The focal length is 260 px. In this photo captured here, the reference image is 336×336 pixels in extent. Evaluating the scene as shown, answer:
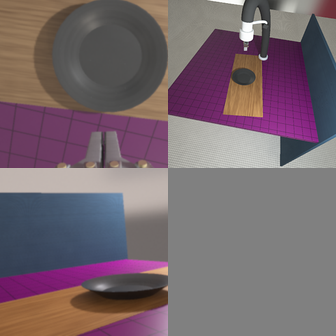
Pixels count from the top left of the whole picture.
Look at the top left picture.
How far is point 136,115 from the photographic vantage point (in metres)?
0.465

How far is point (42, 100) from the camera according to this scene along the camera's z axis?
0.476 metres

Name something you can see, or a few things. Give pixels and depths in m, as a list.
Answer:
- plate (110, 55): 0.430 m

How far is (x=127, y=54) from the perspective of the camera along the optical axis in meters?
0.426

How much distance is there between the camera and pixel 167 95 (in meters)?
0.445

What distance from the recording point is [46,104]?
0.478 metres

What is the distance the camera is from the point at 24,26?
0.435 metres
